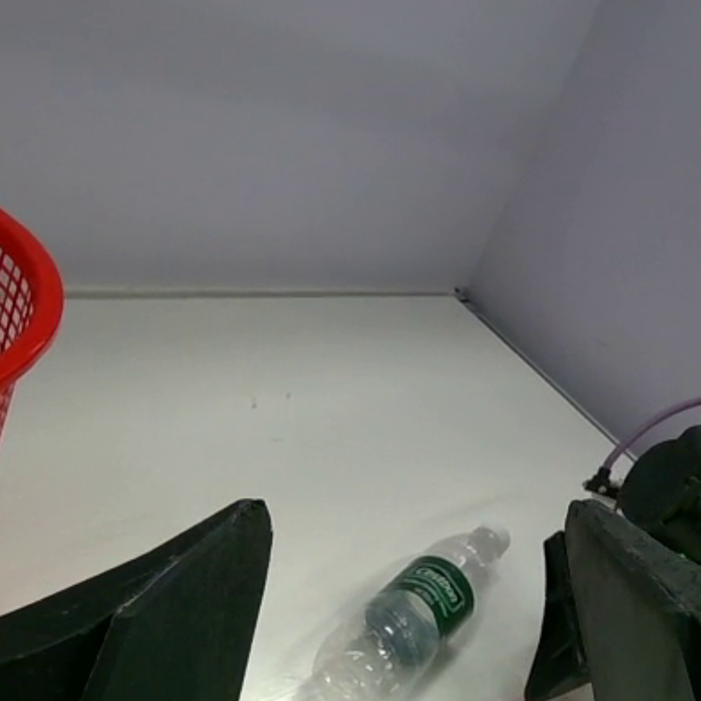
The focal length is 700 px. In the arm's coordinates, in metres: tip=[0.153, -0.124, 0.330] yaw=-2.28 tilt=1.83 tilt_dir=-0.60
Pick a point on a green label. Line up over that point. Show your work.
Green label: at (431, 578)
Spot straight below the gripper: below the image
Error right in the image ≈ 0.103 m
Error up in the image ≈ 0.248 m
Image right, in the arm's axes = (cos(yaw), sin(yaw)) = (cos(-2.28), sin(-2.28)) = (-0.651, -0.759)
Image up, in the arm's axes = (-sin(yaw), cos(yaw)) = (0.759, -0.651)
Move = error right * image right + error up * image up = 0.103 * (-0.651, -0.759) + 0.248 * (0.759, -0.651) = (0.121, -0.240) m
New position = tip + move = (0.153, -0.124) + (0.121, -0.240) = (0.274, -0.364) m
Length of the move = sqrt(0.121^2 + (-0.240)^2) = 0.269 m
Lined up to begin with (within 0.02 m)? 0.269 >= 0.02, so no
